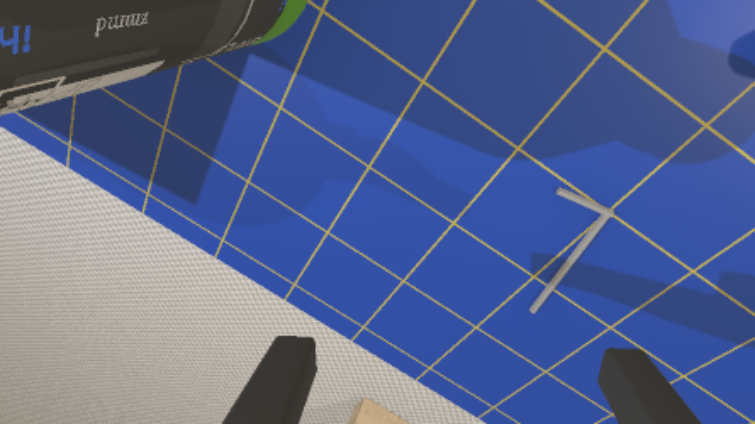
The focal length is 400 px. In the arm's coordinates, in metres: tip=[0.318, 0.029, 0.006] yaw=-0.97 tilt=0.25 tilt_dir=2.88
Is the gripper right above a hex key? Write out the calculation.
Hex key: at (581, 246)
Where the gripper would land: (483, 207)
Offset right in the image ~ 0.039 m
Offset up in the image ~ -0.010 m
Image right, in the arm's axes = (cos(yaw), sin(yaw)) = (cos(-0.97), sin(-0.97)) = (0.565, -0.825)
Image up, in the arm's axes = (-sin(yaw), cos(yaw)) = (0.825, 0.565)
Move = offset right * image right + offset up * image up = 0.039 * (0.565, -0.825) + (-0.010) * (0.825, 0.565) = (0.014, -0.038) m
Goal = tip + move = (0.318, 0.029) + (0.014, -0.038) = (0.332, -0.009) m
Distance to move = sqrt(0.014**2 + (-0.038)**2) = 0.040 m
Lined up (within 0.02 m)? 0.040 >= 0.02, so no
